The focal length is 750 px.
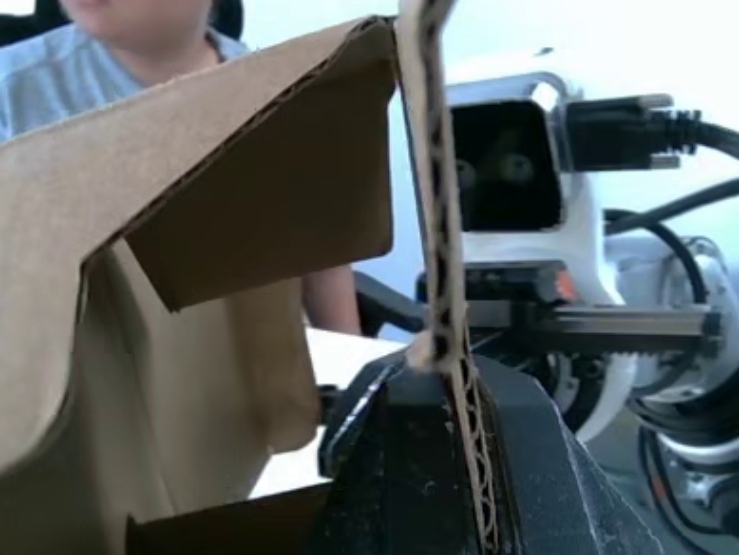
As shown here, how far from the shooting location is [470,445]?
0.070 m

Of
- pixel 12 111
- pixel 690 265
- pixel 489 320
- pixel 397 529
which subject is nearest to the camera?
pixel 397 529

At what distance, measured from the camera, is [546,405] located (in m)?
0.075

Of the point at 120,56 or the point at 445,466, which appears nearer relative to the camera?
the point at 445,466

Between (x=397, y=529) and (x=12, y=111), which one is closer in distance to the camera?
(x=397, y=529)

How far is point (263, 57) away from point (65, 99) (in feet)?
3.002

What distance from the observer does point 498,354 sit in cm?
19.7

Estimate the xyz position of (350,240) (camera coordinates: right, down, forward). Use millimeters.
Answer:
(-4, -7, 146)

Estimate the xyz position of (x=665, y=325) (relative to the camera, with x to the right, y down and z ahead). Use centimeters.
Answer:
(7.1, 1.2, 17.7)

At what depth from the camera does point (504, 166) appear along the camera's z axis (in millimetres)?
201

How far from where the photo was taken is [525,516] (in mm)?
62

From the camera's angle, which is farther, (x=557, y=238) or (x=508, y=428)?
(x=557, y=238)

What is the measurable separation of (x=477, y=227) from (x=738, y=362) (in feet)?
0.535

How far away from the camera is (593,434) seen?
216 mm

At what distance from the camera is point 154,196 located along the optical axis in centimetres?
6.2

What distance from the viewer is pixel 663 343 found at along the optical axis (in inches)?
7.01

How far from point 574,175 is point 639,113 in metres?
0.022

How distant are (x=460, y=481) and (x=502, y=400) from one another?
0.039 feet

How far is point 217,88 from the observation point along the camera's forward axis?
67 mm

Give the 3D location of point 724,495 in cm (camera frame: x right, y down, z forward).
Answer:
(17.1, 10.4, 35.2)

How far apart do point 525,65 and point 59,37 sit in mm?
844

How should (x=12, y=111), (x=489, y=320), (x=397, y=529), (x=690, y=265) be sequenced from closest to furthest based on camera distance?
(x=397, y=529) < (x=489, y=320) < (x=690, y=265) < (x=12, y=111)

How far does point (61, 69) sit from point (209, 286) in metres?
0.845
